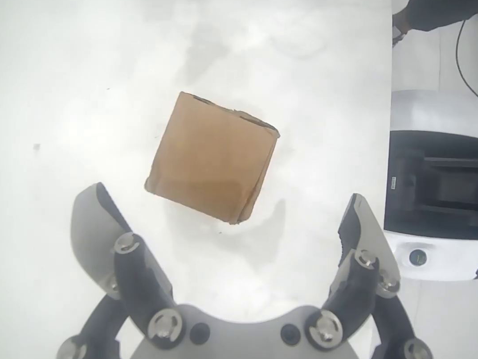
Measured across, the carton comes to 82 mm.
